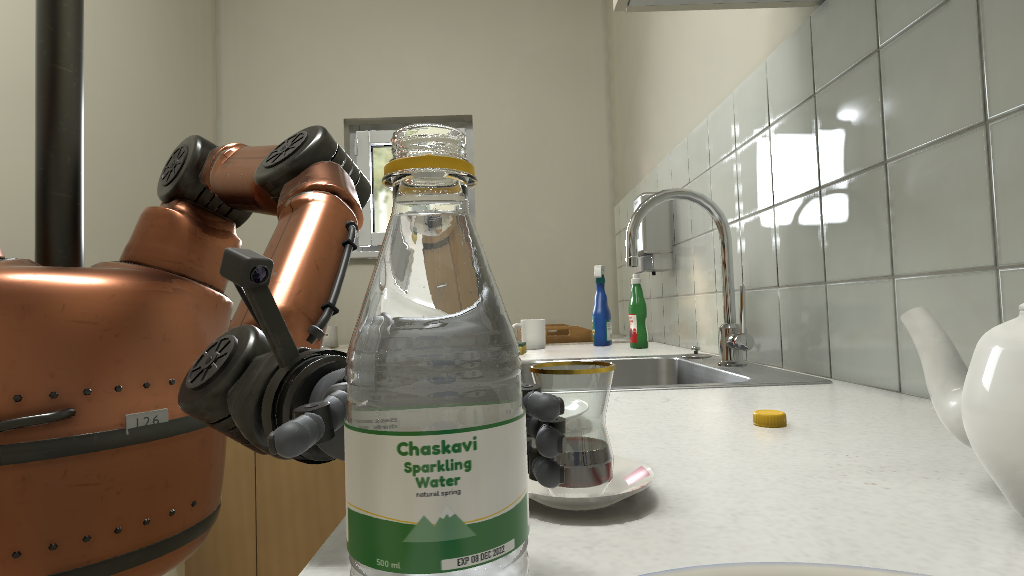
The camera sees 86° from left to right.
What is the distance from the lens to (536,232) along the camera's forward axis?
2.54 m

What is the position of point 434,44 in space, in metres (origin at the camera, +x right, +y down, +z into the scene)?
(-0.365, -1.145, 2.572)

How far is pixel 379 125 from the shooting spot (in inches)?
103.92

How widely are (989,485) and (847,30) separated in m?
0.69

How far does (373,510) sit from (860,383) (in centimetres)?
84.1

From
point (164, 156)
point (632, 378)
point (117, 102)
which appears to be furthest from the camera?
point (164, 156)

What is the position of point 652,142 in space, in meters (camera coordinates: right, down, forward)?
(0.481, -0.498, 1.871)

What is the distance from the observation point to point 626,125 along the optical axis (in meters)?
2.25

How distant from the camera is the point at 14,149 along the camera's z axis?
4.878 feet

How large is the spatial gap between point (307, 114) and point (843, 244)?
2379mm

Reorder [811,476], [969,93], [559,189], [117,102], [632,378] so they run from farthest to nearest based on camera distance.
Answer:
[559,189], [117,102], [632,378], [969,93], [811,476]

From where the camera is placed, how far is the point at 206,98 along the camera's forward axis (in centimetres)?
246.6

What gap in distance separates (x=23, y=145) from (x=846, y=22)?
197.7cm

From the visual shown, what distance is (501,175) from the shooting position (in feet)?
8.36

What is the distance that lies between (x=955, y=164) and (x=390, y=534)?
0.73m

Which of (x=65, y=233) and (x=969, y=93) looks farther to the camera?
(x=65, y=233)

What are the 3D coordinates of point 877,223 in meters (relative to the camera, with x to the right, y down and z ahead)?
(0.499, -0.088, 0.747)

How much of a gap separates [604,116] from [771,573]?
8.758ft

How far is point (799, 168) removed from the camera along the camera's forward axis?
3.081ft

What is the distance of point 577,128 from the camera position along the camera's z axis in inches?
100.79

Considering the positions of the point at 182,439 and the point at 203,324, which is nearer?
the point at 182,439

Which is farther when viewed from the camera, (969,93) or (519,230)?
(519,230)

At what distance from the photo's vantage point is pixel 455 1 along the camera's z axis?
8.469 feet
